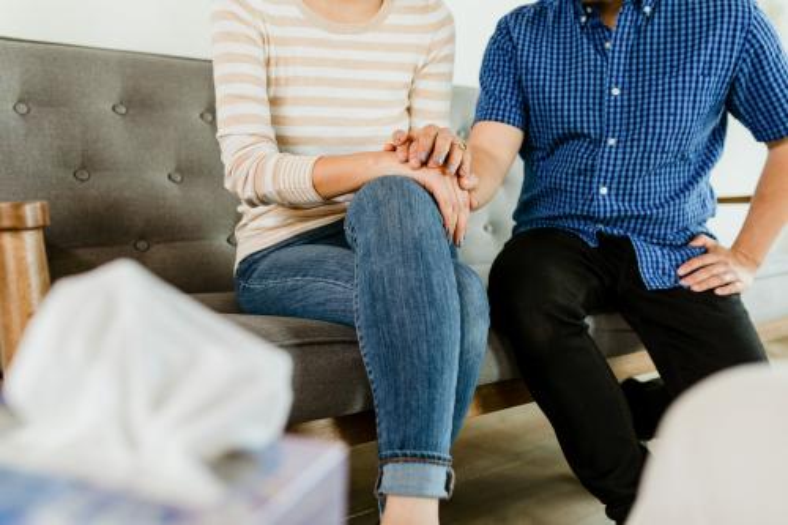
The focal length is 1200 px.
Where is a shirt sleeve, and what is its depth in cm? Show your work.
Location: (501, 81)
Edges: (501, 21), (501, 122)
Size in the image = 122 - 21 = 101 px
Actual size ≈ 24.4 cm
Distance from the camera = focal length × actual size / size in the image = 1200 × 24.4 / 101 = 289.9 cm
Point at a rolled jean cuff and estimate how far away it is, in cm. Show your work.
Location: (415, 480)
Edges: (379, 480), (453, 481)
Size in the image = √((453 - 379)² + (481 - 480)²) = 74 px
Actual size ≈ 12.5 cm
Distance from the camera = focal length × actual size / size in the image = 1200 × 12.5 / 74 = 202.7 cm
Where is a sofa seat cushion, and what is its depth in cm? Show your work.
Location: (342, 357)
Edges: (194, 297), (639, 344)
Size in the image = √((639 - 194)² + (344 - 297)²) = 447 px
Actual size ≈ 87.1 cm
Distance from the camera = focal length × actual size / size in the image = 1200 × 87.1 / 447 = 233.8 cm
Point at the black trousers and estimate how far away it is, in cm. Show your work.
Location: (579, 368)
Edges: (522, 235), (642, 469)
Size in the image = √((642 - 522)² + (469 - 235)²) = 263 px
Actual size ≈ 55.9 cm
Distance from the camera = focal length × actual size / size in the image = 1200 × 55.9 / 263 = 255.1 cm
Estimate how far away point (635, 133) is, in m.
2.757
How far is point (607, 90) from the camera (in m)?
2.768
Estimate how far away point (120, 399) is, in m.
1.347
